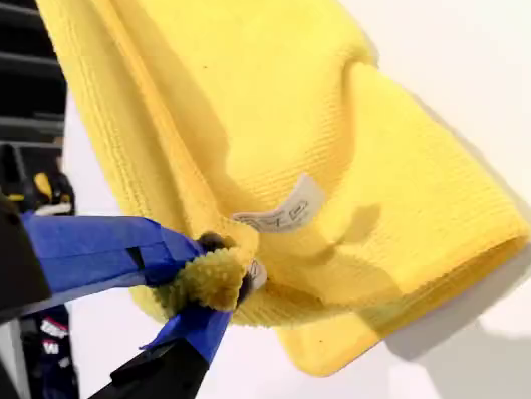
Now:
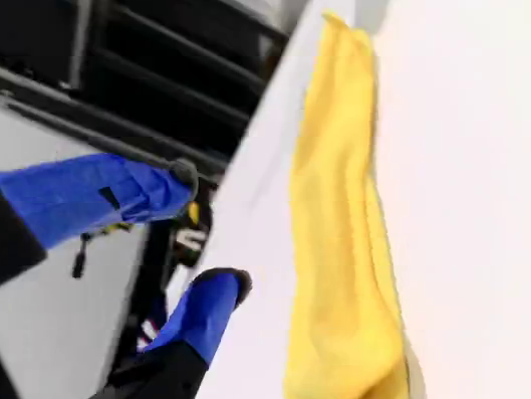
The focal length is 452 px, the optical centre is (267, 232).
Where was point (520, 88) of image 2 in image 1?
out of view
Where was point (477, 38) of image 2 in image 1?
out of view
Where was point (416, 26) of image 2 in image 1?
out of view
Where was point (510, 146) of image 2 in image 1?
out of view
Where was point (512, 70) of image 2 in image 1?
out of view
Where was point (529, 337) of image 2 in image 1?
out of view
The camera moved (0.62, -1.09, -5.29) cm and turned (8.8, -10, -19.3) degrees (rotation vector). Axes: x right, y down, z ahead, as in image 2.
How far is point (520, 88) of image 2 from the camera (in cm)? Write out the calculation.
In image 1: out of view, so can't triangulate
Estimated depth ≈ 20.9 cm
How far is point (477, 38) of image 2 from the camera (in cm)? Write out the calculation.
In image 1: out of view, so can't triangulate
Estimated depth ≈ 24.4 cm
